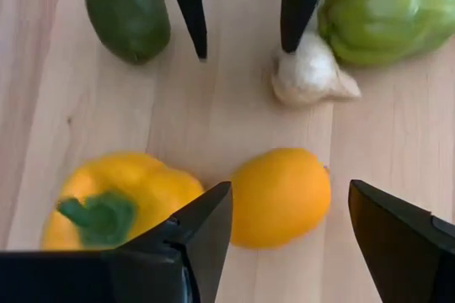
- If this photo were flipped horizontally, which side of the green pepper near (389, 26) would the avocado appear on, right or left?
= right
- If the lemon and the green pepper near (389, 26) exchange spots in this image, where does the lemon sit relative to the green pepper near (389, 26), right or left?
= right
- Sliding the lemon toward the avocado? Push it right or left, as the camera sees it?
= left
